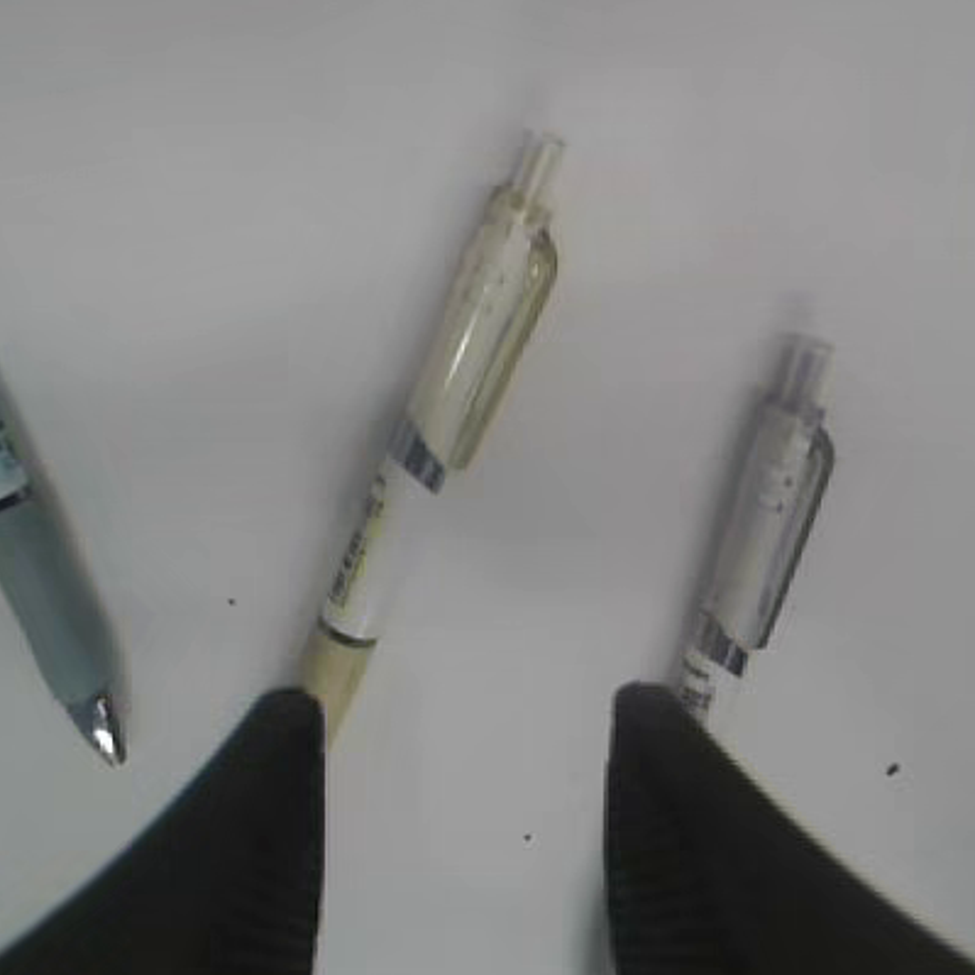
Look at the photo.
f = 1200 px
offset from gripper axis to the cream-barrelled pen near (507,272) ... 0.007 metres to the right, then 0.030 metres up.
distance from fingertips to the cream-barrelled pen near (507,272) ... 0.104 metres.
